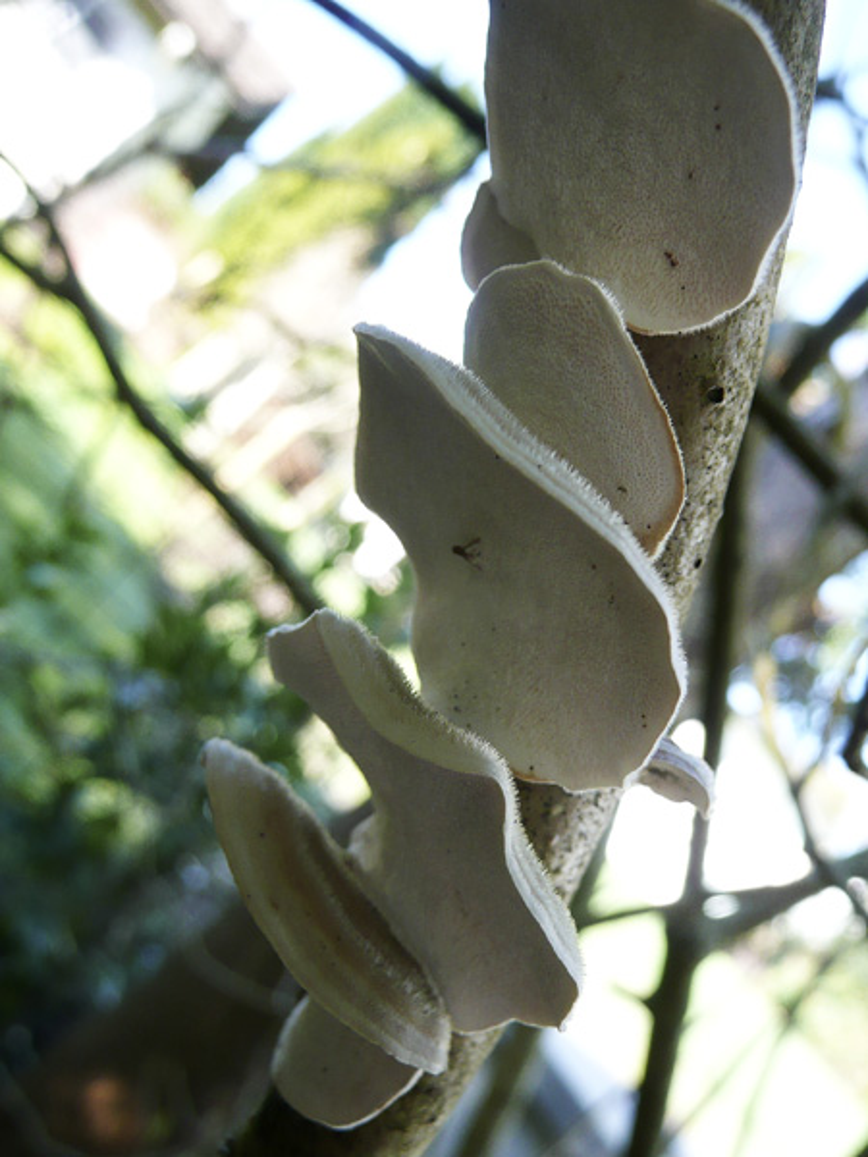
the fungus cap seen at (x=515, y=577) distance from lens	13.8 cm.
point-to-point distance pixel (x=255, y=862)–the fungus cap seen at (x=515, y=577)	4.6 cm.
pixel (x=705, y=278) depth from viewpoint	13.9 cm.
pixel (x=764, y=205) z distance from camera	13.3 cm.
